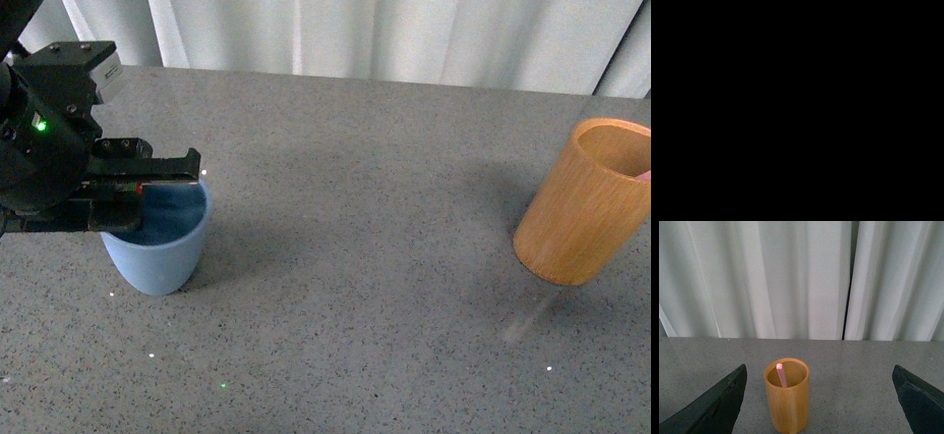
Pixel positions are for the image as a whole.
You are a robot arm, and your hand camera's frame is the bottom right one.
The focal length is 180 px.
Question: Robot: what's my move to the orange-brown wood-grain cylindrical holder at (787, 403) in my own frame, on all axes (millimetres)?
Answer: left: 33 millimetres; down: 186 millimetres; forward: 120 millimetres

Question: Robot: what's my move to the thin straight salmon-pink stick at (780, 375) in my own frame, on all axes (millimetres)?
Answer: left: 37 millimetres; down: 103 millimetres; forward: 100 millimetres

